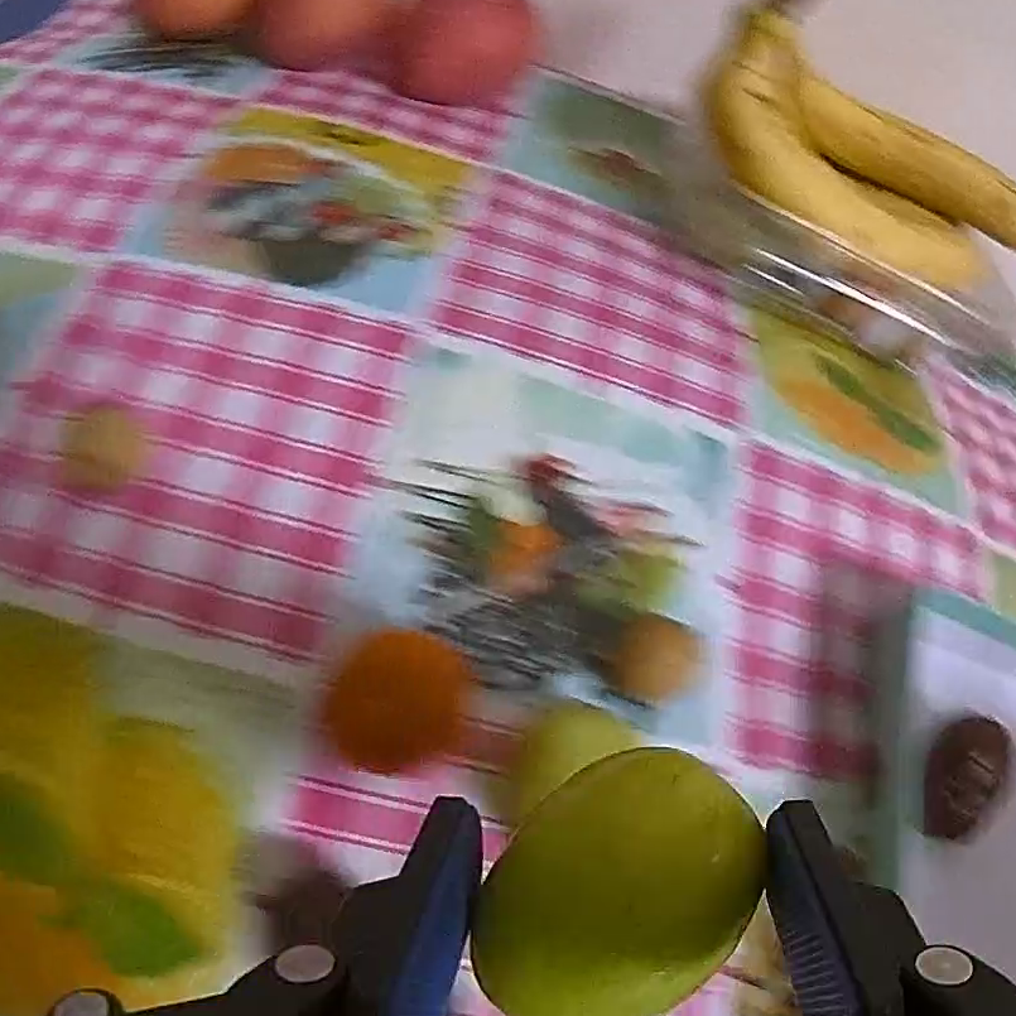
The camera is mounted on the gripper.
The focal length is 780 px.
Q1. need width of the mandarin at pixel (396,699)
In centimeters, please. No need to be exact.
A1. 4 centimeters.

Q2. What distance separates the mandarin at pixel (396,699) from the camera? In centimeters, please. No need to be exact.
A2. 17 centimeters.

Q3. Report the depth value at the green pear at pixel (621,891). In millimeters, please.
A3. 102 millimeters.

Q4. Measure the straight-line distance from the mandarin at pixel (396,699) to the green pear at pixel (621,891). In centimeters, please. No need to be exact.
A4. 9 centimeters.

